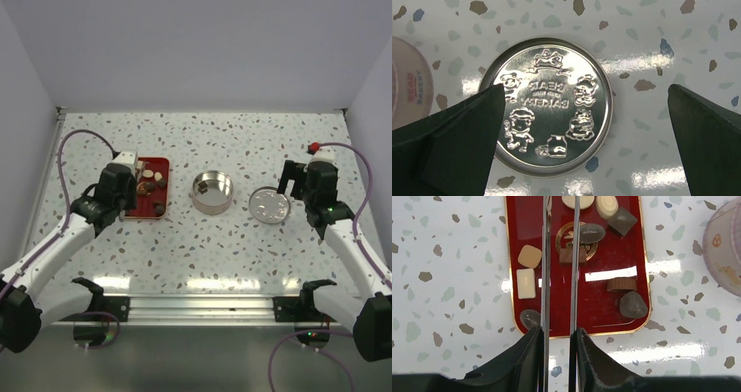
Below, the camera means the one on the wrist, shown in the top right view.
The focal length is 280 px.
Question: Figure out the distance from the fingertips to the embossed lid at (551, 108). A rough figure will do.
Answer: 15cm

